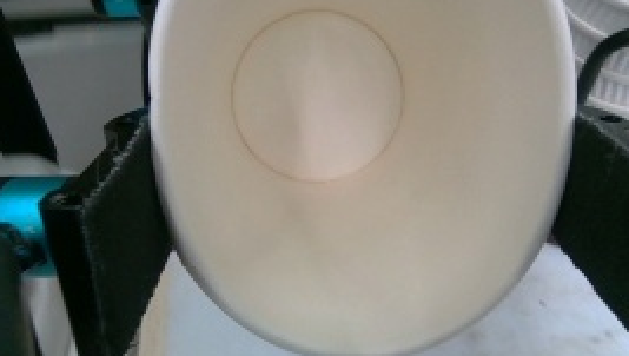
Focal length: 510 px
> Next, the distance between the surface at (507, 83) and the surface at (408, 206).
4.1 cm
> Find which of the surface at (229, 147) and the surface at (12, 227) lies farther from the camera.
The surface at (229, 147)
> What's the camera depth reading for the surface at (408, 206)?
13.1 cm
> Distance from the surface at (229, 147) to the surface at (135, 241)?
5.1 cm
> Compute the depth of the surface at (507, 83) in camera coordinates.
10.4 cm
